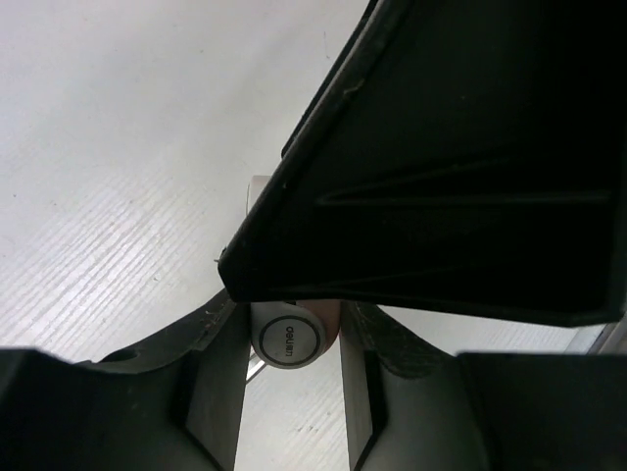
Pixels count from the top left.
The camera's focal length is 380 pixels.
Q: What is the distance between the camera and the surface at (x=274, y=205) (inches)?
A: 3 in.
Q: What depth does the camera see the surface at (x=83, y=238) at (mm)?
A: 247 mm.
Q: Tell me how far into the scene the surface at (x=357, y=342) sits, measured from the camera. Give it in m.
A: 0.09 m.
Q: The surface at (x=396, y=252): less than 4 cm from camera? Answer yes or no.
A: No.
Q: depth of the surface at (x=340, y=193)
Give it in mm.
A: 73 mm.
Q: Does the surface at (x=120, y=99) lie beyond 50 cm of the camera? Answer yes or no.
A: No.
